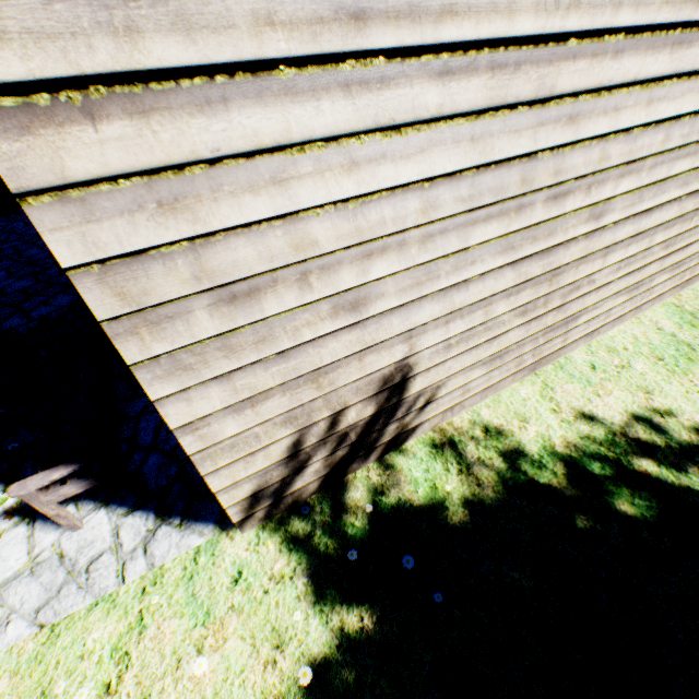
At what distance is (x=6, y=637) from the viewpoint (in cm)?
232

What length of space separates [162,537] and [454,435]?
2611mm

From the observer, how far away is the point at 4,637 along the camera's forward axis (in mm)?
2320

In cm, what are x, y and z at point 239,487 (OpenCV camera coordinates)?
(-74, 93, 235)

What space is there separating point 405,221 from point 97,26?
4.14ft

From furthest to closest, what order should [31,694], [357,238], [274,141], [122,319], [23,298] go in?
[23,298], [31,694], [357,238], [122,319], [274,141]

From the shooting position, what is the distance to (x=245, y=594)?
2.44 meters

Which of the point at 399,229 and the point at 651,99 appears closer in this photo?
the point at 399,229

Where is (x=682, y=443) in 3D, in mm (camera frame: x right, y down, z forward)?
(2979, 846, 3131)

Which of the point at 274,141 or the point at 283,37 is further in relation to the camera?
the point at 274,141

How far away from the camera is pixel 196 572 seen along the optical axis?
255 cm

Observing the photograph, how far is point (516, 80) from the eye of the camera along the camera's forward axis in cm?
158

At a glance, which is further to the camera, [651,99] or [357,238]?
[651,99]

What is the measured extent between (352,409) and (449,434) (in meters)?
1.31

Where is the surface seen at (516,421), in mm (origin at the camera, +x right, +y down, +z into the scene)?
(1613, 693, 3385)

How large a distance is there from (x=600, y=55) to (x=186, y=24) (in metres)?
1.94

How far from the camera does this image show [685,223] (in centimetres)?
349

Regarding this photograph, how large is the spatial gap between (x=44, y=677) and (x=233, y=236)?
297 cm

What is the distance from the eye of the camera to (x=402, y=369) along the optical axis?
98.2 inches

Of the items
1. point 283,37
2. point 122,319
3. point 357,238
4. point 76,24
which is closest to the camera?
point 76,24

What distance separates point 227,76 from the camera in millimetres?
1071

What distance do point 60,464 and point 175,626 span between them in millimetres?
1353

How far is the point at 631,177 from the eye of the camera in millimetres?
2518
